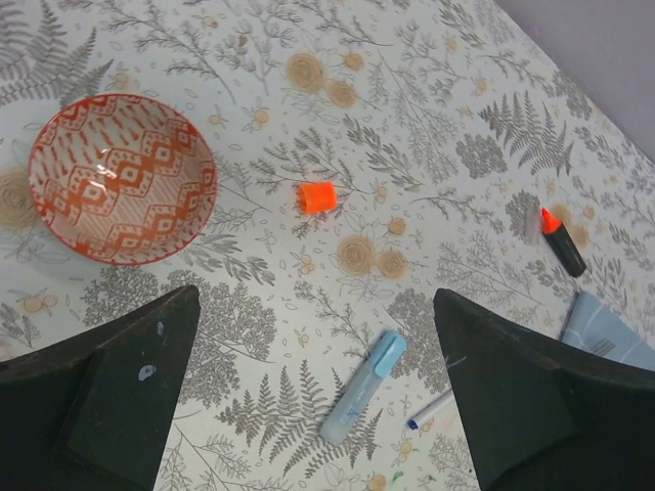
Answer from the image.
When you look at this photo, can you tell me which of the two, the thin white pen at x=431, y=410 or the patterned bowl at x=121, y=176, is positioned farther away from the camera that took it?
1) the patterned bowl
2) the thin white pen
2)
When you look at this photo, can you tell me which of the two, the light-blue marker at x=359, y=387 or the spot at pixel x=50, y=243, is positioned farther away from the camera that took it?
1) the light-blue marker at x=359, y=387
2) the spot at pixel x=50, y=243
1)
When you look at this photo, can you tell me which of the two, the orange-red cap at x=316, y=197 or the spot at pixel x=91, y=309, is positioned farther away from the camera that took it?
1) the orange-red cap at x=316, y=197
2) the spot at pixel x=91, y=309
1)
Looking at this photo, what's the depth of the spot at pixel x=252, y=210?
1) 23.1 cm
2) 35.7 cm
2)
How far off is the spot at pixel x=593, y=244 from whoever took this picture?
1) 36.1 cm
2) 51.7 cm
2)
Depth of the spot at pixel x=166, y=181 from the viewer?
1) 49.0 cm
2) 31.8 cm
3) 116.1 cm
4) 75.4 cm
2)
